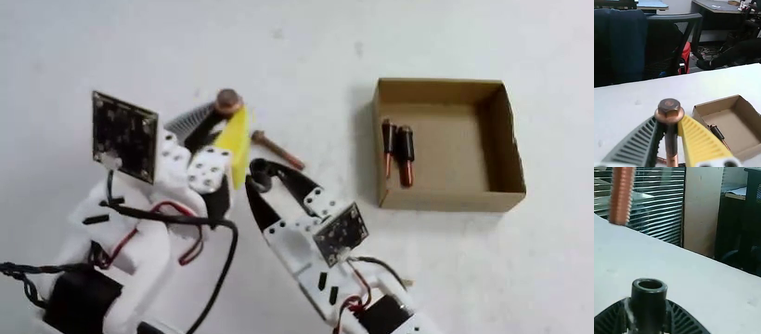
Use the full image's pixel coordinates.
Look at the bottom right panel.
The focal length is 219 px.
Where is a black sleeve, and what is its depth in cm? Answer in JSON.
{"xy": [648, 312], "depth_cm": 11.9}
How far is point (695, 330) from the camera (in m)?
0.10
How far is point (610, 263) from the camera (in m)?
0.42
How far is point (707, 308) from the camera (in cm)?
33.1
